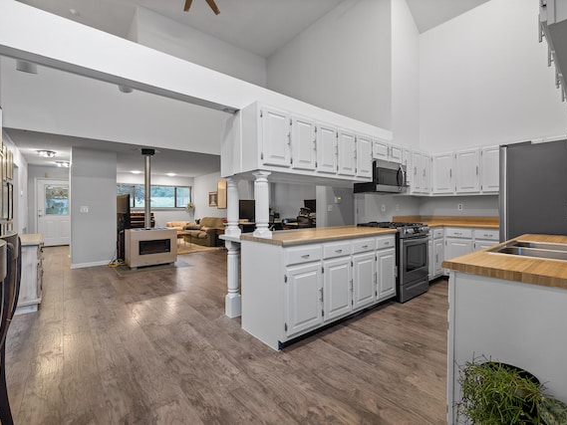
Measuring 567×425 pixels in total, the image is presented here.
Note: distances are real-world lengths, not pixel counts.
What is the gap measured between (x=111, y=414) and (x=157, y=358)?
1.97 feet

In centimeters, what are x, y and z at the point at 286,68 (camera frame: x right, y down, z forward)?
(8, -355, 696)

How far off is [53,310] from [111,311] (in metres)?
0.69

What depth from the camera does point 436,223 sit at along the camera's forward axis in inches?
189

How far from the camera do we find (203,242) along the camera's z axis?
887 centimetres

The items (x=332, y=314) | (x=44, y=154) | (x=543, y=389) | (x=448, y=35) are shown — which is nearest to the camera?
(x=543, y=389)

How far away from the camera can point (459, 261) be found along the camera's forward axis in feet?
4.54

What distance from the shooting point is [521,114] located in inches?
173

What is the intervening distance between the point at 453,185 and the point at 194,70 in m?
4.39

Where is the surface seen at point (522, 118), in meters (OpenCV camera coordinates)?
(3.71, -1.45, 4.39)

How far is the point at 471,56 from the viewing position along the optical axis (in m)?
4.86

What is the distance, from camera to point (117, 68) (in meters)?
2.23

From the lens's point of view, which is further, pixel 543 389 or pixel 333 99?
pixel 333 99

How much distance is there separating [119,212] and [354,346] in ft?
19.9

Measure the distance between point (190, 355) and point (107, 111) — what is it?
462 cm

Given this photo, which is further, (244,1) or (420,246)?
(244,1)

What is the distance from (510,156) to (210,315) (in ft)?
11.4

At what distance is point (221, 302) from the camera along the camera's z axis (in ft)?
11.7

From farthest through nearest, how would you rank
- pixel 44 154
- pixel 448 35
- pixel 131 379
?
pixel 44 154, pixel 448 35, pixel 131 379

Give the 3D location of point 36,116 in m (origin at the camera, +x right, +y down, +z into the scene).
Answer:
(-3.78, -1.46, 4.34)

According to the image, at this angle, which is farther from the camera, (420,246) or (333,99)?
(333,99)

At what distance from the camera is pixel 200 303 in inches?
140

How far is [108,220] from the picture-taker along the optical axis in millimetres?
6079
